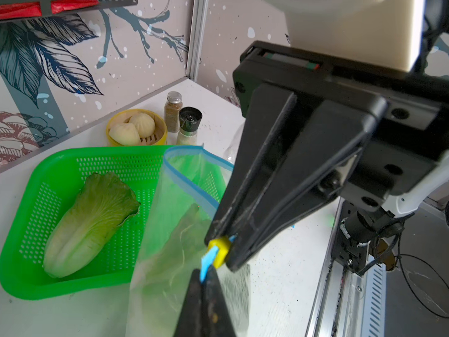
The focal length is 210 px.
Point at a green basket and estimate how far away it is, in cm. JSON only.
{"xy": [59, 176], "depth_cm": 44.2}
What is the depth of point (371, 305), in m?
0.440
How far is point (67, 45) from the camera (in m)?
0.545
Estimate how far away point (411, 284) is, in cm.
48.4
